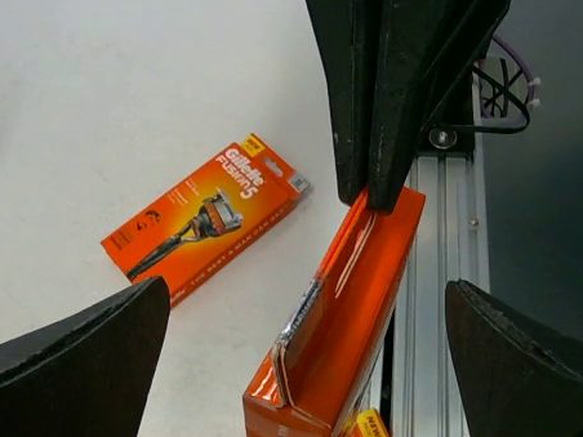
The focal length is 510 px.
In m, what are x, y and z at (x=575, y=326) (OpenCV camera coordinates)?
(0.260, 0.099, 0.442)

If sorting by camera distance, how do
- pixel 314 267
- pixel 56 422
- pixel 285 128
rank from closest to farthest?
pixel 56 422 < pixel 314 267 < pixel 285 128

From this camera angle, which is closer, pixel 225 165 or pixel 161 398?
pixel 161 398

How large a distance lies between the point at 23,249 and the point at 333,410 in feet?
1.73

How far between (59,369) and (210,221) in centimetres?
42.9

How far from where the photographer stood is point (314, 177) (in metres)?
0.56

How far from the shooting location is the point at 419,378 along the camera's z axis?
17.36 inches

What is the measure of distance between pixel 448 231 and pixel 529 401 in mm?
432

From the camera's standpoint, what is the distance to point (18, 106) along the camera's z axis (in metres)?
0.67

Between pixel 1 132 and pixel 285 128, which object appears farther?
pixel 1 132

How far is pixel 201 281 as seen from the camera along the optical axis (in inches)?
20.00

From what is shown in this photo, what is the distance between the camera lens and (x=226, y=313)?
0.49 metres

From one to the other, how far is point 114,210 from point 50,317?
128mm

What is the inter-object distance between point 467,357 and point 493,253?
391mm

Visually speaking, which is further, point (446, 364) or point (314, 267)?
point (314, 267)

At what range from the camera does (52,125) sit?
64.3cm

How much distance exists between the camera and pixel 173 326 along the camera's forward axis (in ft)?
1.63

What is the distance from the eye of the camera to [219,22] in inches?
27.26

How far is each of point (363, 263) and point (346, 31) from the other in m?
0.07

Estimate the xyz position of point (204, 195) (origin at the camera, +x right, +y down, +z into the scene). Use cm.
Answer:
(-8.9, -2.4, 53.4)

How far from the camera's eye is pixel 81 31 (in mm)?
719

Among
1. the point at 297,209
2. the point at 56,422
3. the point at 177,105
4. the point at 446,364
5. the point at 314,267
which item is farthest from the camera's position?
the point at 177,105

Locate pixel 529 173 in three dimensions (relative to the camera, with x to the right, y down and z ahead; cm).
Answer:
(25.2, -4.8, 52.1)
